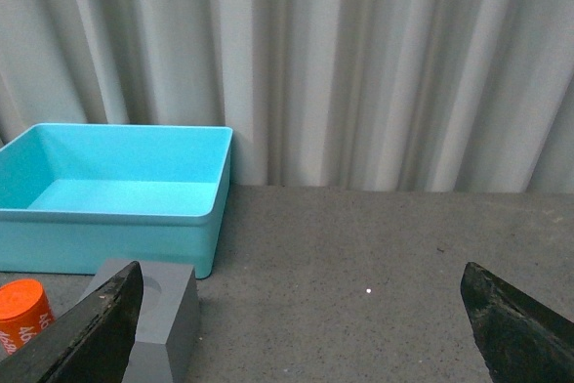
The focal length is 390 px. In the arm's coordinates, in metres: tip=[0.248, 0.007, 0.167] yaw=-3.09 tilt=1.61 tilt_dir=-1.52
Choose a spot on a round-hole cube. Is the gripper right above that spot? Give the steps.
Round-hole cube: at (159, 337)
Going straight down, the gripper lands: below the picture
Gap right in the picture: about -0.093 m
Gap up in the picture: about 0.135 m
Picture right, in the arm's axes = (cos(yaw), sin(yaw)) = (cos(-3.09), sin(-3.09)) = (-0.999, -0.052)
Picture up, in the arm's axes = (-sin(yaw), cos(yaw)) = (0.052, -0.999)
Move = gap right * picture right + gap up * picture up = -0.093 * (-0.999, -0.052) + 0.135 * (0.052, -0.999) = (0.100, -0.130) m
Goal = tip + move = (0.248, 0.007) + (0.100, -0.130) = (0.348, -0.123) m
Distance to move = sqrt(0.100^2 + (-0.130)^2) = 0.164 m
Lined up (within 0.02 m)? 0.164 >= 0.02, so no
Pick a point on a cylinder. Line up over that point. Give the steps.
Cylinder: at (20, 313)
Going straight down, the gripper lands: below the picture
Gap right in the picture: about -0.214 m
Gap up in the picture: about 0.155 m
Picture right, in the arm's axes = (cos(yaw), sin(yaw)) = (cos(-3.09), sin(-3.09)) = (-0.999, -0.052)
Picture up, in the arm's axes = (-sin(yaw), cos(yaw)) = (0.052, -0.999)
Move = gap right * picture right + gap up * picture up = -0.214 * (-0.999, -0.052) + 0.155 * (0.052, -0.999) = (0.222, -0.144) m
Goal = tip + move = (0.248, 0.007) + (0.222, -0.144) = (0.470, -0.137) m
Distance to move = sqrt(0.222^2 + (-0.144)^2) = 0.265 m
Already lined up (within 0.02 m)? 0.265 >= 0.02, so no
